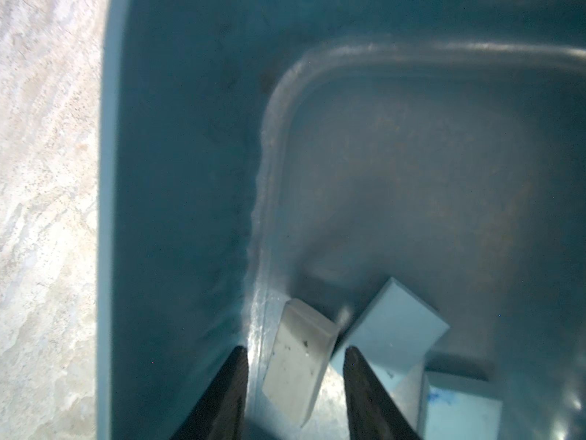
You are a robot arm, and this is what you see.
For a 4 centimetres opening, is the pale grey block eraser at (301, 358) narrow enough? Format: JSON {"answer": true}
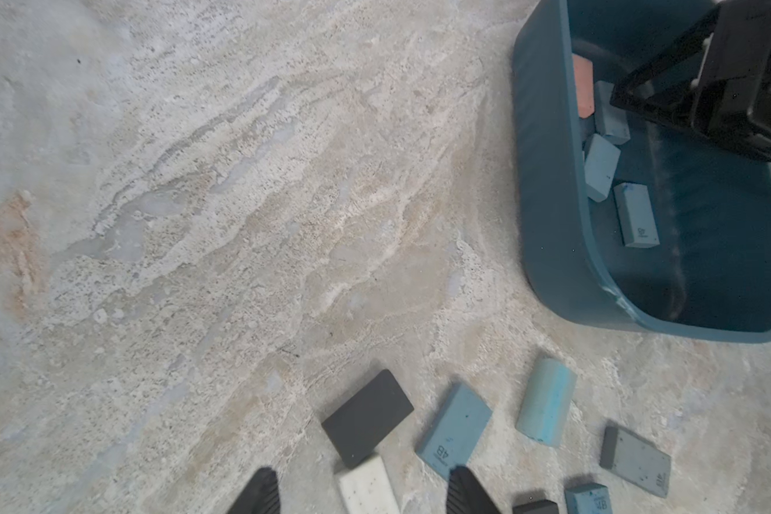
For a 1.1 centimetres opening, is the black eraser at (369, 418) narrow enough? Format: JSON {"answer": false}
